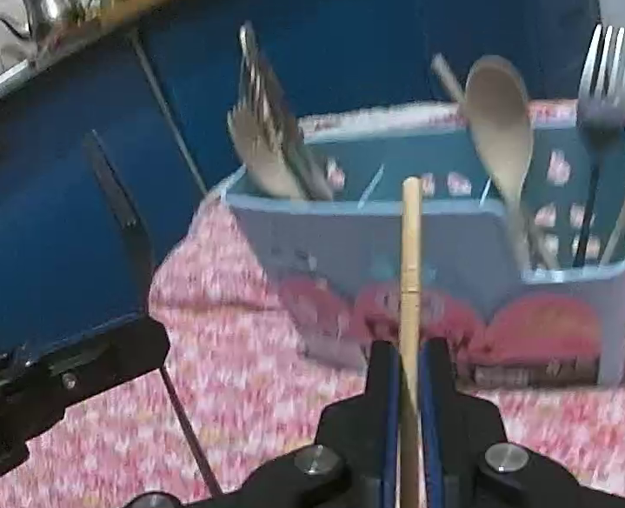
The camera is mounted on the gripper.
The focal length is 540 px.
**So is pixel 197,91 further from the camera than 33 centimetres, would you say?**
Yes.

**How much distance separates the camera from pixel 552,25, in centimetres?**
111.9 centimetres.

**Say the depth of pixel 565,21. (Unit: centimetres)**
114.3 centimetres.

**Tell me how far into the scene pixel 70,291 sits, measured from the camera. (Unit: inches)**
25.9 inches.

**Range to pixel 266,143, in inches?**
10.8 inches.

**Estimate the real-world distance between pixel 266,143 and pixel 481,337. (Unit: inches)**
5.7 inches.

